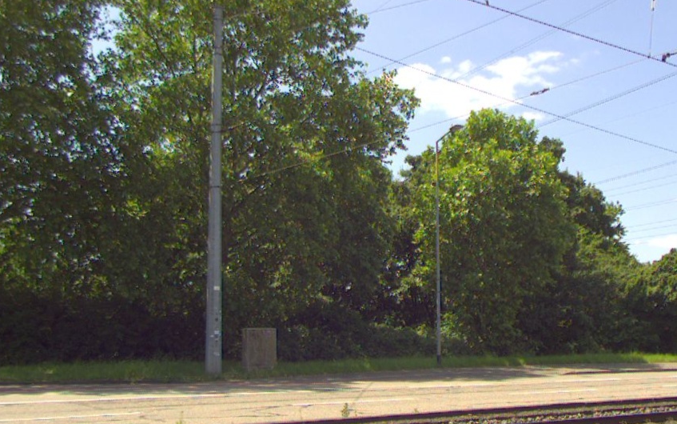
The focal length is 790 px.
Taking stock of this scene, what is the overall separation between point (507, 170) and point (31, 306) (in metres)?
19.9

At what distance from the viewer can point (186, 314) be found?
31336 millimetres

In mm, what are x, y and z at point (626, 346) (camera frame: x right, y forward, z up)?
(15199, 40946, -6813)

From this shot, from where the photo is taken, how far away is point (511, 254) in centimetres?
4231

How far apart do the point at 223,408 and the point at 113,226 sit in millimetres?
15524

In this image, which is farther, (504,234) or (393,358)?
(504,234)

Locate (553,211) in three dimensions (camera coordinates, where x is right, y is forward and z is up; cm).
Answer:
(914, 3368, -1)

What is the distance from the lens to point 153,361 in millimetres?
24475

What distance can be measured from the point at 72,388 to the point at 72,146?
10393 mm

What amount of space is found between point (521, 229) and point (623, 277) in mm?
13922

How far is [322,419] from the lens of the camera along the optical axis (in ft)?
35.6

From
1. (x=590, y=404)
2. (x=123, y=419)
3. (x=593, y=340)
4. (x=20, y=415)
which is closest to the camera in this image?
(x=123, y=419)

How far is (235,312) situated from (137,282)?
3.56m

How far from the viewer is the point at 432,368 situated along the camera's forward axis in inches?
1112

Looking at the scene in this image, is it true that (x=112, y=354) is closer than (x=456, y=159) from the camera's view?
Yes

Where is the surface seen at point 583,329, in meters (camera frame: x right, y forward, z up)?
(12.74, 40.45, -5.83)

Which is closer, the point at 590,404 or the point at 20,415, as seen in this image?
the point at 20,415

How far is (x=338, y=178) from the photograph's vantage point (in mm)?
28882

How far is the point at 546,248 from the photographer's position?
3477cm

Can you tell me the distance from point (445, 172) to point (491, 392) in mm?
17571

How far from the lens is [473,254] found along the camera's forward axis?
3579cm

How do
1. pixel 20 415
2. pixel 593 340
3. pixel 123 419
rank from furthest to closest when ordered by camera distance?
pixel 593 340 → pixel 20 415 → pixel 123 419

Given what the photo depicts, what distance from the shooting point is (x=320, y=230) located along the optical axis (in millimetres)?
26683
